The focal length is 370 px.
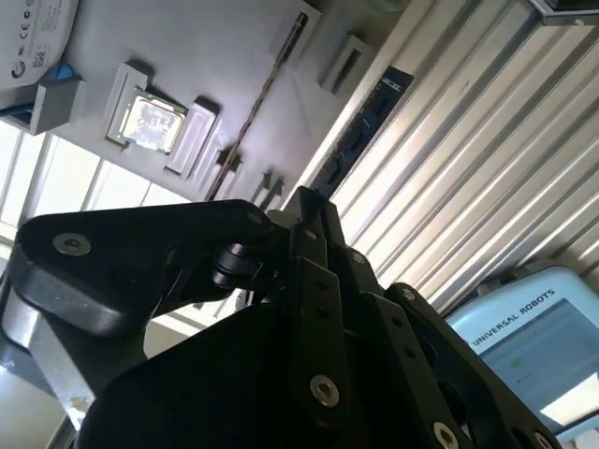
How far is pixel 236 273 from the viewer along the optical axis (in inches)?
4.23

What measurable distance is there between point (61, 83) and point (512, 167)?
0.316 metres

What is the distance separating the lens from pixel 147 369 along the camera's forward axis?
0.061 metres

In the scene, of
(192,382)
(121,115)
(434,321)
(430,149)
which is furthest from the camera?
(430,149)

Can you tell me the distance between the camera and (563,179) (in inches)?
11.25

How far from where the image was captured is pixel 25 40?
0.191 metres

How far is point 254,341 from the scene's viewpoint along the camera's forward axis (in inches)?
2.99

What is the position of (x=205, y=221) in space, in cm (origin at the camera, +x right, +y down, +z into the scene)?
(-2.5, -0.1, 10.0)

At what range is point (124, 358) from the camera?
0.222 ft

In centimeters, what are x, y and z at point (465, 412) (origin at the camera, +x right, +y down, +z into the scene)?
(4.0, 4.5, 8.7)

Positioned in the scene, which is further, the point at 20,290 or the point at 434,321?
the point at 434,321

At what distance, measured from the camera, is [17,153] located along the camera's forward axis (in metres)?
0.273

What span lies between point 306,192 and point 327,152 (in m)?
0.124

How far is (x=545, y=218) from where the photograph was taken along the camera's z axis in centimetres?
30.2

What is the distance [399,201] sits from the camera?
29.4cm

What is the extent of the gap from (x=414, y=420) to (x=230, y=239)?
0.201ft

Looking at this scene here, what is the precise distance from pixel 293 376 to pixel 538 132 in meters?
0.286

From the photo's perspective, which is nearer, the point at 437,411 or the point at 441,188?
the point at 437,411

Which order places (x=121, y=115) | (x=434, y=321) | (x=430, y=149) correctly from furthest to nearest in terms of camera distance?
(x=430, y=149), (x=121, y=115), (x=434, y=321)

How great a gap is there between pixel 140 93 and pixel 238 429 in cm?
23.2

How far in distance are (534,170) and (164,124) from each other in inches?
10.86

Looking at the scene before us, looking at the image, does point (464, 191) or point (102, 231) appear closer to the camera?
point (102, 231)

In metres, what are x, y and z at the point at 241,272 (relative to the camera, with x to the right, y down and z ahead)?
(-0.017, 0.014, 0.108)
